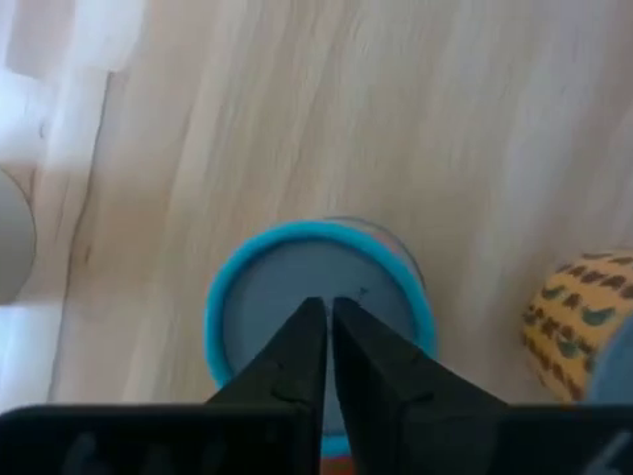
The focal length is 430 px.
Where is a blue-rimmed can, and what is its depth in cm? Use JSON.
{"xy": [331, 257], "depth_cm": 11.2}
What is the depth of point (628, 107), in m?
0.139
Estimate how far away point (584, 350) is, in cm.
10.3
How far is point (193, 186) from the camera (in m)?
0.227
